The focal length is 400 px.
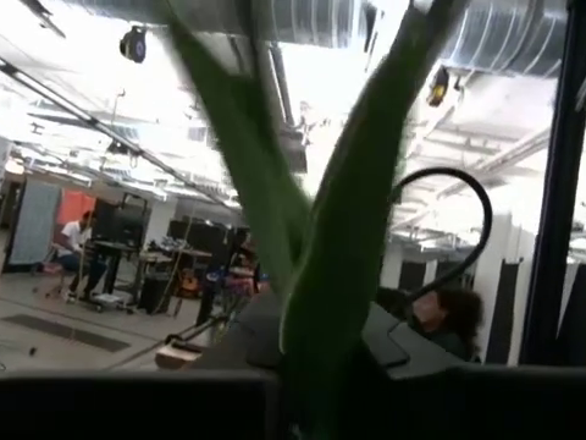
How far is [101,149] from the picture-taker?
18.005 feet

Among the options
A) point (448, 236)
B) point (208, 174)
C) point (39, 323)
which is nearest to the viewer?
point (39, 323)

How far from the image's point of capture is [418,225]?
204.12 inches

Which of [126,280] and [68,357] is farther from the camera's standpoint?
[126,280]

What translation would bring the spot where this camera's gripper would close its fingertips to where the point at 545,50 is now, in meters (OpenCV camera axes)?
(1.392, -0.958, 2.144)

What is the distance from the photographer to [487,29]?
2.211 metres

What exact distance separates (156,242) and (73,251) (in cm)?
114.1

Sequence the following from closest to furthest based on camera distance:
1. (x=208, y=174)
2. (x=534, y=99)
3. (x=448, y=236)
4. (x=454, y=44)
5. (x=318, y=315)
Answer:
(x=318, y=315), (x=454, y=44), (x=534, y=99), (x=448, y=236), (x=208, y=174)

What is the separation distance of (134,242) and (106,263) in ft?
1.605

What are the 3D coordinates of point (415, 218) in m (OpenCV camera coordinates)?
(1.582, -0.024, 5.204)

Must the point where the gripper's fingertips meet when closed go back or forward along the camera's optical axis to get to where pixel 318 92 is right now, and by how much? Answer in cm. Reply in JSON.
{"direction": "forward", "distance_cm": 378.0}

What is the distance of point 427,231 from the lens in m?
5.138

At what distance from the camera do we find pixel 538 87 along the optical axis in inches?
129.62

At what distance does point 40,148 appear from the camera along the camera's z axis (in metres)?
5.301

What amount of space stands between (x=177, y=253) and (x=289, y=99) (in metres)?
2.866

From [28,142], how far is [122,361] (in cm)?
346.2

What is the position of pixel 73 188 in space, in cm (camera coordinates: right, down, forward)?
(-310.6, -44.2, 542.5)

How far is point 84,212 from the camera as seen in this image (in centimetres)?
543.2

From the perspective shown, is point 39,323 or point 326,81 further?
point 39,323

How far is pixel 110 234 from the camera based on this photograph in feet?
18.137

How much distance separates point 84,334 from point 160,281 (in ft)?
4.822

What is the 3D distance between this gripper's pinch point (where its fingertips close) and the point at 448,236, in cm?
530.7

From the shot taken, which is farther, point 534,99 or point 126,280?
point 126,280

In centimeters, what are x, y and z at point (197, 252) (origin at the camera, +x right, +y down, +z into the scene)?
(-140.5, 47.3, 572.0)

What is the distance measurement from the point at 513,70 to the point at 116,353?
4143 millimetres

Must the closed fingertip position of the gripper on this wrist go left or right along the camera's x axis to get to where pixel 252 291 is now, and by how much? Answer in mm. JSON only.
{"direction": "left", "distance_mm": 243}

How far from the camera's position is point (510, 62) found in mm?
2341
